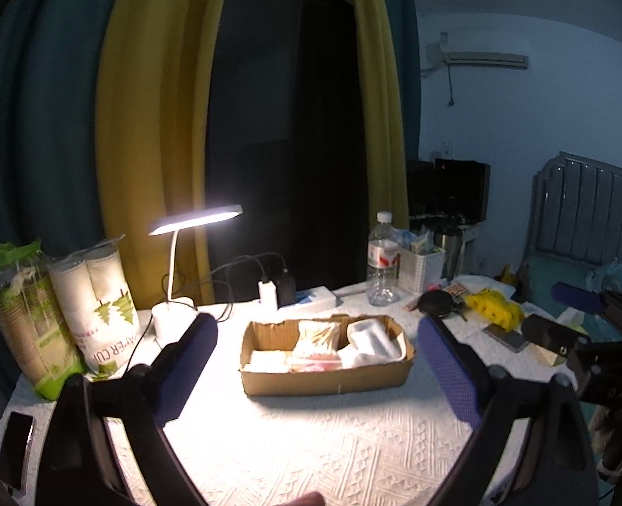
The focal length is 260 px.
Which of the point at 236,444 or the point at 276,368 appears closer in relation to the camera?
the point at 236,444

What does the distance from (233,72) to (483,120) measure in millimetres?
1982

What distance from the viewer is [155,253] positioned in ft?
1.831

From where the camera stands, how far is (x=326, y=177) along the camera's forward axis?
1109 mm

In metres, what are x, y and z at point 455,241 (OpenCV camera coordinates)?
(0.409, -0.031, 0.664)

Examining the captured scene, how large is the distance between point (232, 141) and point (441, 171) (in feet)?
5.435

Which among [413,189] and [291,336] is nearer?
[291,336]

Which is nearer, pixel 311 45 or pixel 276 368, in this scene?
pixel 276 368

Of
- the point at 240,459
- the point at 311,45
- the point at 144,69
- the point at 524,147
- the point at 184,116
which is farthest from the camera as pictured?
the point at 524,147

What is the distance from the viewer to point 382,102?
3.313ft

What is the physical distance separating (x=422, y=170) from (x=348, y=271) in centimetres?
100.9

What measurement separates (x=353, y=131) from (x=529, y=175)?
63.00 inches

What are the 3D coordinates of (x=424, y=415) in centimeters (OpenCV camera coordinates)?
(16.5, 24.1, 30.6)

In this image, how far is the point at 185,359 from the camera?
0.272 feet

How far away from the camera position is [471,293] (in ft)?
1.905

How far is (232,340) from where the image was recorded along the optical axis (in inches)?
19.50

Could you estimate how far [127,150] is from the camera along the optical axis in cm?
44.4

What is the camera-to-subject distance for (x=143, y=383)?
6.5 cm

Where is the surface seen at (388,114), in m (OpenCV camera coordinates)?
(0.348, -0.626, 1.033)

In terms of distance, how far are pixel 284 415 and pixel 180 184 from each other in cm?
56.9

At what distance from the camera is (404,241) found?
66.9 centimetres

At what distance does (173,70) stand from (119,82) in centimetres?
16.7

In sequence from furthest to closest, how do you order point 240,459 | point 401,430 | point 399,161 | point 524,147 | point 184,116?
point 524,147 > point 399,161 > point 184,116 > point 401,430 > point 240,459
